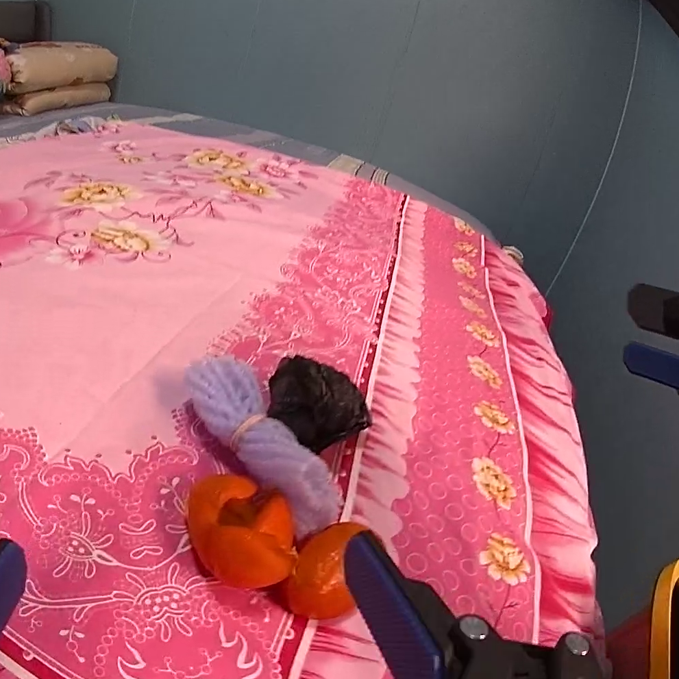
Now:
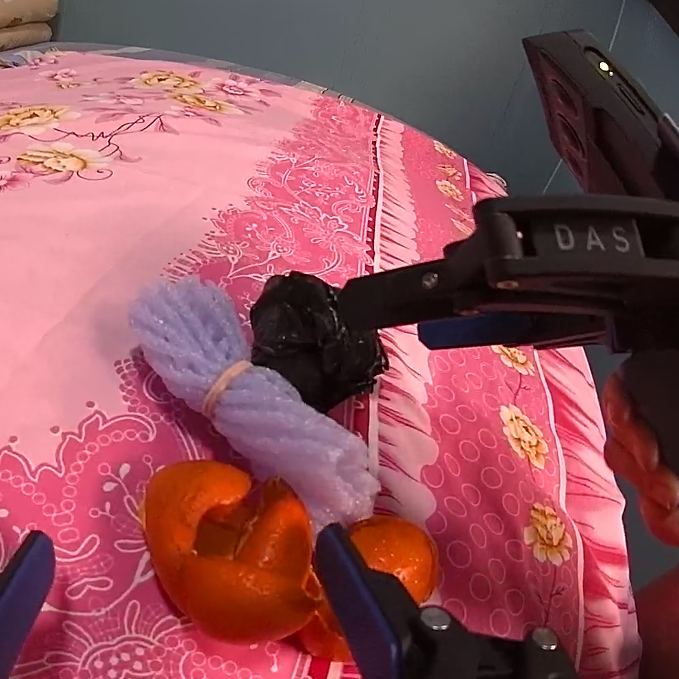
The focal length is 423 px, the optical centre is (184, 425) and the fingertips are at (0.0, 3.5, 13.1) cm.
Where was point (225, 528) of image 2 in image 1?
[238, 516]
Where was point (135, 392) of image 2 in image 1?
[185, 431]
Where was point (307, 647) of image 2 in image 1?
[291, 607]
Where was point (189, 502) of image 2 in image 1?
[217, 495]
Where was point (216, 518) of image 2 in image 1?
[233, 508]
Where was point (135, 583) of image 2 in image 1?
[177, 552]
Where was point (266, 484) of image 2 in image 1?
[267, 490]
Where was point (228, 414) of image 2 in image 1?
[246, 447]
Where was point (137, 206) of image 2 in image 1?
[190, 288]
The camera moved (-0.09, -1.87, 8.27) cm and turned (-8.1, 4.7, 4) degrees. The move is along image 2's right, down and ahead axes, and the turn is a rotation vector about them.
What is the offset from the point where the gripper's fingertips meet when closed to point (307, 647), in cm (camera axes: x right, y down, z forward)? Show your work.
Same point in image 1: (291, 607)
Lens distortion: too large to triangulate
Depth ≈ 12.9 cm
Right of the camera ≈ 4.3 cm
Down from the camera ≈ 7.8 cm
Offset = (right, down, depth) - fingertips = (4.3, 7.8, 12.9) - (0.0, 3.5, 13.1) = (4.3, 4.3, -0.2) cm
Between the fingers? no
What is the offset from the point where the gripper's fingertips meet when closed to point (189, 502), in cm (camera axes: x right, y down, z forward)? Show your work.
Same point in image 1: (217, 495)
Lens distortion: small
Without the rotation = (217, 495) rotated by (8.1, -4.7, -4) degrees = (185, 433)
Parallax in y = 433 - 502 = -69 px
Pixels from centre = 433 - 425 = 8 px
Depth = (focal length × move down - pixels from centre × move ahead) / parallax = (423 × (-1.87) - 8 × 8.27) / (-69) = (-791.01 - 66.16) / (-69) = -857.17 / (-69) = 12.4 cm
Right of the camera = (x - centre x) × depth / focal length = (189 - 184) × 12.4 / 423 = 0.1 cm
Down from the camera = (y - centre y) × depth / focal length = (502 - 425) × 12.4 / 423 = 2.3 cm
Offset = (right, down, depth) - fingertips = (0.1, 2.3, 12.4) - (0.0, 3.5, 13.1) = (0.1, -1.2, -0.7) cm
Between the fingers? maybe
